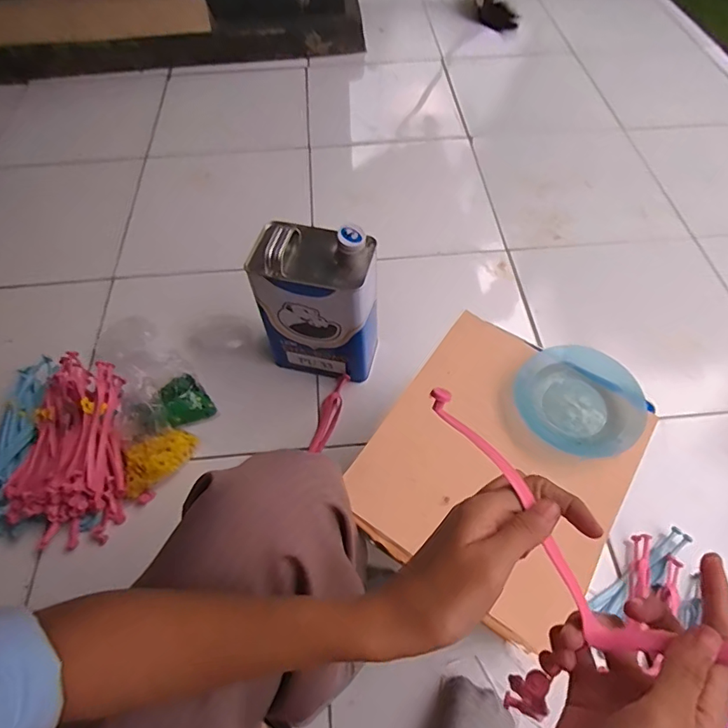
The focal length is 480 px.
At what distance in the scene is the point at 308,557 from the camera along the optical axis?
306 millimetres

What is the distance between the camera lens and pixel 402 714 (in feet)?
1.885

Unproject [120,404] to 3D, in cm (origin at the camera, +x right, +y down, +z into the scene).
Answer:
(-35.1, 5.8, 70.6)

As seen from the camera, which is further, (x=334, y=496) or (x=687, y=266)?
(x=687, y=266)

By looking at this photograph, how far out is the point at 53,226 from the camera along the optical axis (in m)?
1.133

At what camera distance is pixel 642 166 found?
3.475 ft

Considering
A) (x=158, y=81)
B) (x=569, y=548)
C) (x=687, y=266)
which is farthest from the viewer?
(x=158, y=81)

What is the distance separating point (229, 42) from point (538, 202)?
927 millimetres

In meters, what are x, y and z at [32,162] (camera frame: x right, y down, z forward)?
(-0.741, -0.452, 1.093)

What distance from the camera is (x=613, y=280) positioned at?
95.1 centimetres

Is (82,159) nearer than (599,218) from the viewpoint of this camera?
No

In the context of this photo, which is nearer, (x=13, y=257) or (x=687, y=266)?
(x=687, y=266)

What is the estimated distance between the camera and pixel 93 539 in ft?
2.240

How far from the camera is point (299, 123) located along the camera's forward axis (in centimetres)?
127.1

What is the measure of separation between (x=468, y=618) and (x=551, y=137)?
116.6 cm

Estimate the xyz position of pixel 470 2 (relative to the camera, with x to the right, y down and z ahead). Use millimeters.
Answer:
(321, -1090, 1438)

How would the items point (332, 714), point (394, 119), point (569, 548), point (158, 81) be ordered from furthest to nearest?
point (394, 119)
point (158, 81)
point (332, 714)
point (569, 548)

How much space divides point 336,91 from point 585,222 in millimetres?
860

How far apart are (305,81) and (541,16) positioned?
74.3cm

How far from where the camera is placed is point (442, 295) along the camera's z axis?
0.913 meters

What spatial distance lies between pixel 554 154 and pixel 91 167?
41.83 inches

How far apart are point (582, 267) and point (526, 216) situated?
0.156 m

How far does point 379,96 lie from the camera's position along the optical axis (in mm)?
1525
